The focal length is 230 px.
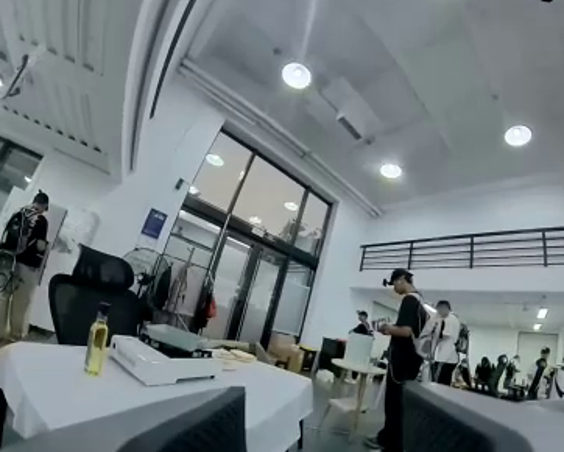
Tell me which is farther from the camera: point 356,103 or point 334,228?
point 334,228

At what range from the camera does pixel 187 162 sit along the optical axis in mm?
4184

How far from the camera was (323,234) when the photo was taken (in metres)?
6.206

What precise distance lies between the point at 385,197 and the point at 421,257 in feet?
7.940

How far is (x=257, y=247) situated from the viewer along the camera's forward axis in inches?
195.96

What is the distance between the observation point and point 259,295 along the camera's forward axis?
4.791 metres

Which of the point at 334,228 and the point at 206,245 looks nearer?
the point at 206,245

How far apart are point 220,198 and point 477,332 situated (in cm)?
759.5

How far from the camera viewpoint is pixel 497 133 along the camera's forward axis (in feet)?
11.828

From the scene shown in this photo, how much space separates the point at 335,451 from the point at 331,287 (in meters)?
4.408

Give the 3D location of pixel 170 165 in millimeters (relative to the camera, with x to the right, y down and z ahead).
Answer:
(-1898, -1051, 4004)

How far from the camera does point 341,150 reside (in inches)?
222.28

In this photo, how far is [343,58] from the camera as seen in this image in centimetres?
399.3

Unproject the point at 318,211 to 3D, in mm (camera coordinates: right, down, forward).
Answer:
(963, -410, 6292)

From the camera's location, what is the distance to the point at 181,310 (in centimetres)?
375.8

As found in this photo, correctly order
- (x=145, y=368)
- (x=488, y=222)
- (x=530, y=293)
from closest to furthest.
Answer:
1. (x=145, y=368)
2. (x=530, y=293)
3. (x=488, y=222)

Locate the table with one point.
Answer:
[59, 381]

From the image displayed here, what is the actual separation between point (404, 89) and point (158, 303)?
5.742 meters
